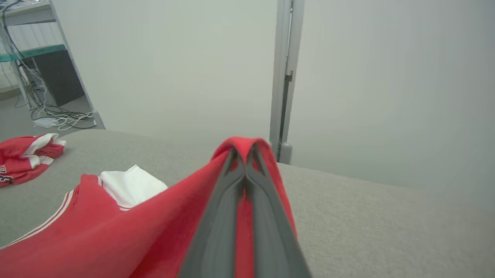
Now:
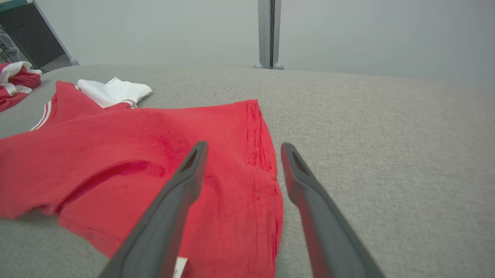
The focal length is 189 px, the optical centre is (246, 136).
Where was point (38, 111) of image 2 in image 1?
[56, 194]
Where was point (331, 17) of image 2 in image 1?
[338, 111]
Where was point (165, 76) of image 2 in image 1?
[182, 166]
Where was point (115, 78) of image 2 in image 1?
[134, 166]
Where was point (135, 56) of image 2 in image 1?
[154, 118]
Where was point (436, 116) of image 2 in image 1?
[441, 255]
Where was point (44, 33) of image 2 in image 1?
[72, 75]
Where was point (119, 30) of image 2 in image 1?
[143, 95]
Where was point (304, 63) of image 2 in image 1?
[311, 144]
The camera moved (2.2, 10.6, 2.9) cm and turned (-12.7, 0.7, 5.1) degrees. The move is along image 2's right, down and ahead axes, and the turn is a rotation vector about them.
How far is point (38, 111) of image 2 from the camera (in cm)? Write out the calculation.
Same point in image 1: (56, 194)
Lens distortion: too large to triangulate
Depth by eye: about 30.7 cm
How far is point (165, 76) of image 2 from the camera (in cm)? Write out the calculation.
Same point in image 1: (182, 166)
Lens distortion: small
With the camera's turn undone = (182, 166) rotated by (12.7, -0.7, -5.1) degrees = (181, 130)
Parallax in y = 130 - 76 = 54 px
Pixels from centre = 130 - 136 = -6 px
Depth = (focal length * move down - pixels from centre * move ahead) / parallax = (189 * 10.6 - (-6) * 2.9) / 54 = (2003.4 - (-17.4)) / 54 = 2020.8 / 54 = 37.4 cm
